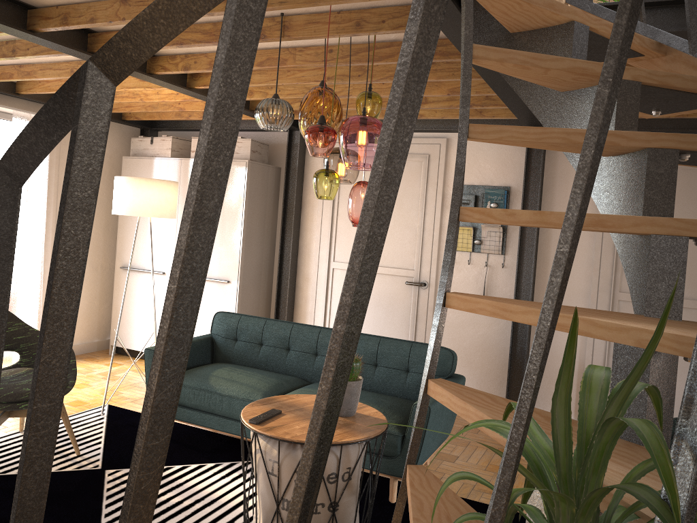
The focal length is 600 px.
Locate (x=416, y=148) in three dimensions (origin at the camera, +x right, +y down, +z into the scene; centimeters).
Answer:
(60, -77, 532)

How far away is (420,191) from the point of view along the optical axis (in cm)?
532

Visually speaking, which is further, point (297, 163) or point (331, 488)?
point (297, 163)

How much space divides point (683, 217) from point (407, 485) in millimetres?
3833

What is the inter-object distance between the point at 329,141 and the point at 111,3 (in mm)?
1286

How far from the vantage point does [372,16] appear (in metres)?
2.75

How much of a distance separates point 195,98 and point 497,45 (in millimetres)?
3169

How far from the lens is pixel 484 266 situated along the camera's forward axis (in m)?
5.08

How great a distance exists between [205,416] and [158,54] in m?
2.33

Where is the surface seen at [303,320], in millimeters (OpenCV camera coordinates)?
(-436, 814, 5806)

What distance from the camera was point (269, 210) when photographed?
580cm

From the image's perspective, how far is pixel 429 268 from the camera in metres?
5.25

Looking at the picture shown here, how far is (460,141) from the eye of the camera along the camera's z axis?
5.36 ft

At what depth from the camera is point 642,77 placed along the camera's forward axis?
1785 mm

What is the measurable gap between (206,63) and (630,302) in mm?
3525

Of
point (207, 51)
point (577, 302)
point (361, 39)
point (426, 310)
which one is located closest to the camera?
point (361, 39)

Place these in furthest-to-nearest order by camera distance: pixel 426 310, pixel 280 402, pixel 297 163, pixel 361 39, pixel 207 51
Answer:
pixel 297 163
pixel 426 310
pixel 207 51
pixel 361 39
pixel 280 402

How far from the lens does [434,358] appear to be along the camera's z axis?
158cm

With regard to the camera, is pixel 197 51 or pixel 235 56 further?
pixel 197 51

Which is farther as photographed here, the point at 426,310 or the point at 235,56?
the point at 426,310

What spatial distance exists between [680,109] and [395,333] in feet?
12.0

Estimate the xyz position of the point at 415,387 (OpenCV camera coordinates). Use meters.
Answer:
(0.42, 0.95, 3.77)

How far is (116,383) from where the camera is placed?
5111 mm
